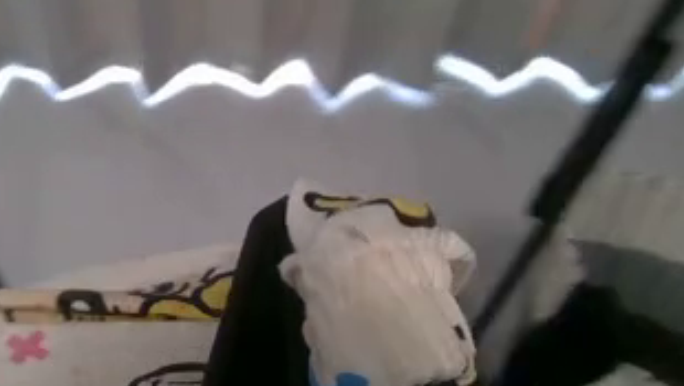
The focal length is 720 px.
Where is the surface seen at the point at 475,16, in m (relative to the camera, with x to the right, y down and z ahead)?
(0.255, -0.346, 1.495)

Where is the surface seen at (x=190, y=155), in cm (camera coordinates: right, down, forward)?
(-31.7, -7.7, 147.6)

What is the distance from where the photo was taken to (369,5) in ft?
4.66

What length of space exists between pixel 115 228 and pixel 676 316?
983 millimetres

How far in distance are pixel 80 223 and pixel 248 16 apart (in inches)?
20.36

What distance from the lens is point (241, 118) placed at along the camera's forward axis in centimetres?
154.7

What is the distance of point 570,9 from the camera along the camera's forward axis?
1.49 m

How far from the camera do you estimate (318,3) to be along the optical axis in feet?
4.61

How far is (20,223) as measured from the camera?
4.359 feet

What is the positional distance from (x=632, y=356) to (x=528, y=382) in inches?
4.74

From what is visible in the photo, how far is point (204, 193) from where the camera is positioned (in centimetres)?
143.8

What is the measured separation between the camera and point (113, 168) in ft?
4.68

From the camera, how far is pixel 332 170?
151.1cm

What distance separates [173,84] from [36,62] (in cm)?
28.7

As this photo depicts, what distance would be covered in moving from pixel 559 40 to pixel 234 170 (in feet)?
2.33

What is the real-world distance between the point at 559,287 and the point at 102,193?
2.897 feet

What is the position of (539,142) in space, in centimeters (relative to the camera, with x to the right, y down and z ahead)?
(41.8, -10.6, 164.4)

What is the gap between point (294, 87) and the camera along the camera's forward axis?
1599 mm
